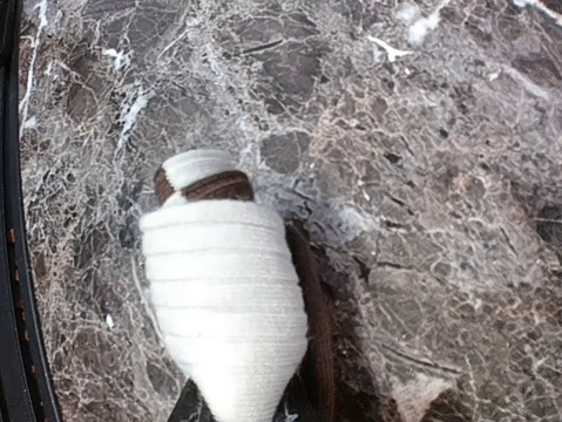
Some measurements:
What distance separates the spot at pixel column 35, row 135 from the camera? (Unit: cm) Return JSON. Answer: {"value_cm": 19.7}
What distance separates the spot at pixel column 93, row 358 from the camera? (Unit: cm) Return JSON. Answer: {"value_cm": 13.3}
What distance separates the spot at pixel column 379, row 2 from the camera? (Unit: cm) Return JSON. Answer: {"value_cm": 13.5}
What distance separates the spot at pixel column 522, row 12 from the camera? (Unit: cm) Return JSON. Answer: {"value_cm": 11.1}
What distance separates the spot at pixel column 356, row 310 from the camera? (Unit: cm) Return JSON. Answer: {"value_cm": 10.6}
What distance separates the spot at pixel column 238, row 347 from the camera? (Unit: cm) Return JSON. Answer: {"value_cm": 7.7}
